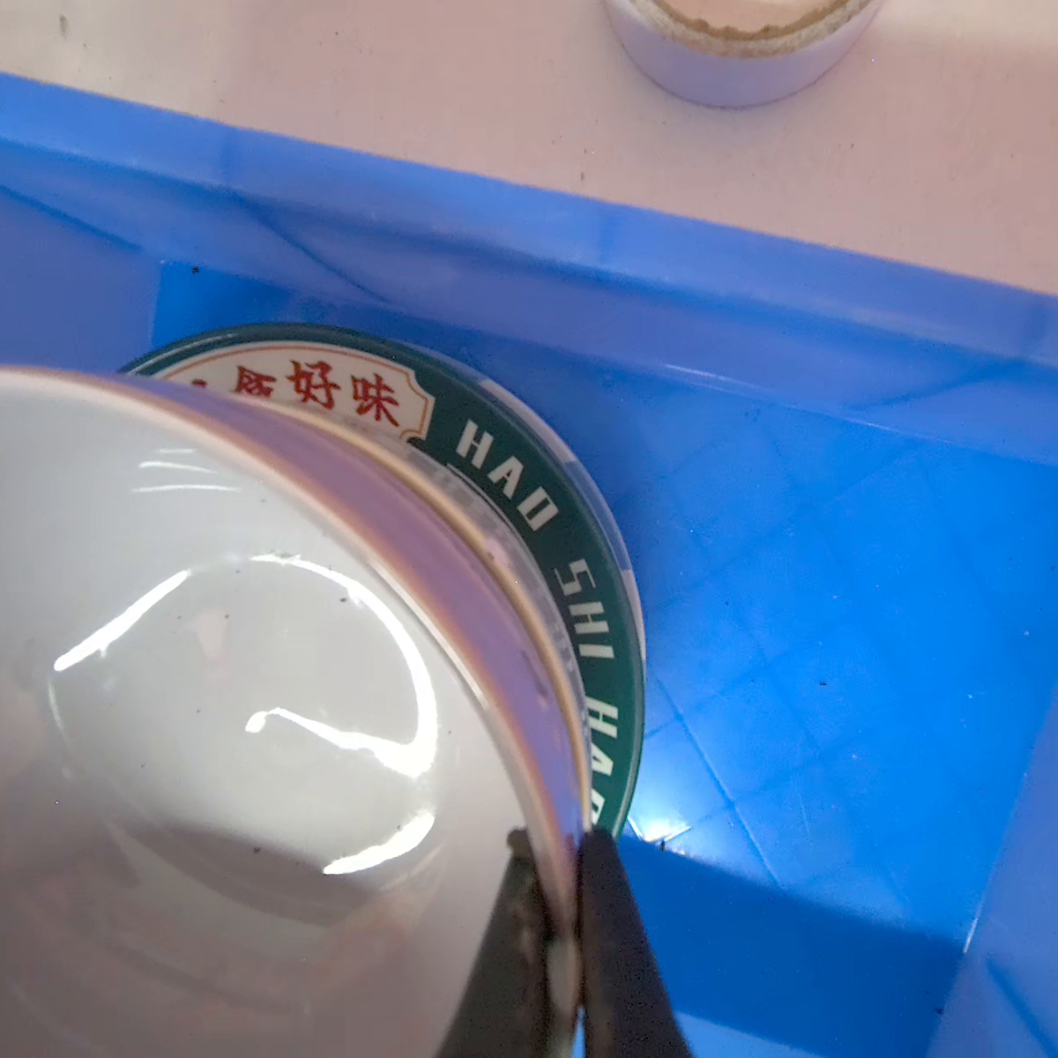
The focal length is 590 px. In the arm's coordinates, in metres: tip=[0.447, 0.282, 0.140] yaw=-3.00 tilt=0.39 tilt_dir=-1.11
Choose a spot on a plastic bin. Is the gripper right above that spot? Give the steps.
Plastic bin: at (1042, 548)
Spot straight below the gripper: (592, 687)
Gap right in the picture ≈ 0.143 m
Gap up in the picture ≈ 0.034 m
Picture right, in the arm's axes = (cos(yaw), sin(yaw)) = (cos(-3.00), sin(-3.00)) = (-0.990, -0.141)
Picture up, in the arm's axes = (-sin(yaw), cos(yaw)) = (0.141, -0.990)
Move = gap right * picture right + gap up * picture up = 0.143 * (-0.990, -0.141) + 0.034 * (0.141, -0.990) = (-0.137, -0.054) m
Goal = tip + move = (0.447, 0.282) + (-0.137, -0.054) = (0.310, 0.228) m
Distance to move = sqrt((-0.137)^2 + (-0.054)^2) = 0.147 m
Lined up (within 0.02 m)? 0.147 >= 0.02, so no
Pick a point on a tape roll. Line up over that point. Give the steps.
Tape roll: at (731, 53)
Spot straight below the gripper: (592, 687)
Gap right in the picture ≈ 0.038 m
Gap up in the picture ≈ 0.168 m
Picture right, in the arm's axes = (cos(yaw), sin(yaw)) = (cos(-3.00), sin(-3.00)) = (-0.990, -0.141)
Picture up, in the arm's axes = (-sin(yaw), cos(yaw)) = (0.141, -0.990)
Move = gap right * picture right + gap up * picture up = 0.038 * (-0.990, -0.141) + 0.168 * (0.141, -0.990) = (-0.014, -0.172) m
Goal = tip + move = (0.447, 0.282) + (-0.014, -0.172) = (0.433, 0.110) m
Distance to move = sqrt((-0.014)^2 + (-0.172)^2) = 0.173 m
Lined up already (within 0.02 m)? 0.173 >= 0.02, so no
